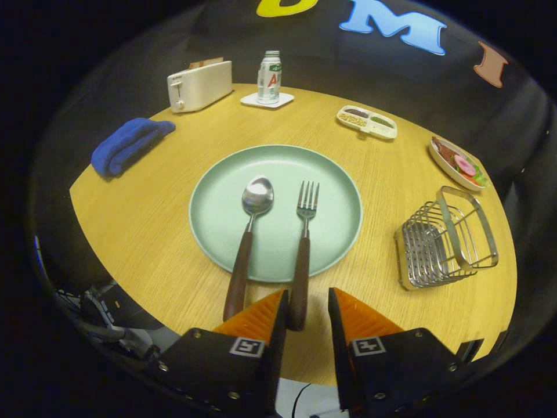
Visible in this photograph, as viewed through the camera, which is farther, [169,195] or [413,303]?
[169,195]

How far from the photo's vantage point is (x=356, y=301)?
0.112 m

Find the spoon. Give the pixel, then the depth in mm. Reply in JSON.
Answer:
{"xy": [248, 238], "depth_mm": 182}

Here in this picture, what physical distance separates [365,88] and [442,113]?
30.4 cm

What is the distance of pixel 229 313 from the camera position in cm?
11.9

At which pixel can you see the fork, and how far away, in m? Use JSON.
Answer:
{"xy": [303, 244], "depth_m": 0.182}

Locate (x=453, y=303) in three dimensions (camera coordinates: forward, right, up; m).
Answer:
(0.140, 0.229, -0.147)

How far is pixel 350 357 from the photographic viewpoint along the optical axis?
2.11 inches

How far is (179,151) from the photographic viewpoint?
330 millimetres

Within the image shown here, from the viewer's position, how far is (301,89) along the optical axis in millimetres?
595

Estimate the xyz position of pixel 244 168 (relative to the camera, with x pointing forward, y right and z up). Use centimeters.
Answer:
(27.6, -5.2, 7.0)

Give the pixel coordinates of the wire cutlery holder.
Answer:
[445, 238]

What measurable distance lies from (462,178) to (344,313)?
433 mm

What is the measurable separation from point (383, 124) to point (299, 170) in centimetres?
34.5

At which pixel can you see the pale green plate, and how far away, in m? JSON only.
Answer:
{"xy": [336, 191], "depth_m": 0.247}

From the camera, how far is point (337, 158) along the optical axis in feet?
1.030

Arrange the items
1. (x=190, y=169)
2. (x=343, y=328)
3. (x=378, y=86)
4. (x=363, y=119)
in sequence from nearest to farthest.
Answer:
(x=343, y=328) → (x=190, y=169) → (x=363, y=119) → (x=378, y=86)

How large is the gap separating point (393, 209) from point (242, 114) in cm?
42.9

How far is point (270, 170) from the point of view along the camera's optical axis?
0.276 metres

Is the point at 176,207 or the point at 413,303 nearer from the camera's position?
the point at 413,303

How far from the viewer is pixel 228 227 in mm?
217
